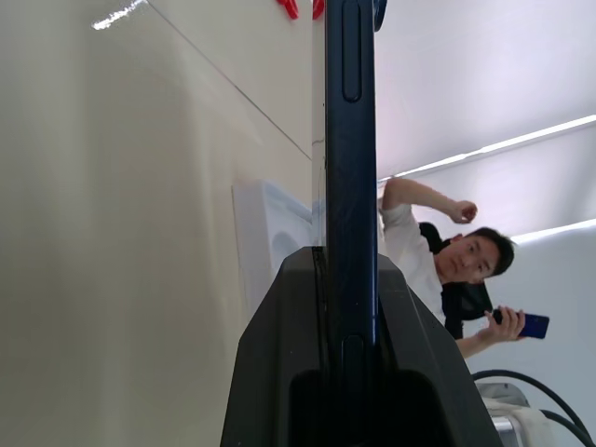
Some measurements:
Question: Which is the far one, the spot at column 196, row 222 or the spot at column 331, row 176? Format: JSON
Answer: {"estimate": "spot at column 196, row 222"}

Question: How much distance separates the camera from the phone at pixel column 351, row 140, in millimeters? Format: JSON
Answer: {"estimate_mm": 64}

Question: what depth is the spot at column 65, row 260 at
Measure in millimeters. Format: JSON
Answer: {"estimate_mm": 125}

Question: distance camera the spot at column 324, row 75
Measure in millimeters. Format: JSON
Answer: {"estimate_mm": 68}

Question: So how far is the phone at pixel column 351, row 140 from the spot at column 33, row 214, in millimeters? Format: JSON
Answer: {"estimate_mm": 112}

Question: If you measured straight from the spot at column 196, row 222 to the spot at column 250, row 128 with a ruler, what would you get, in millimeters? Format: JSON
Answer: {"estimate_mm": 128}

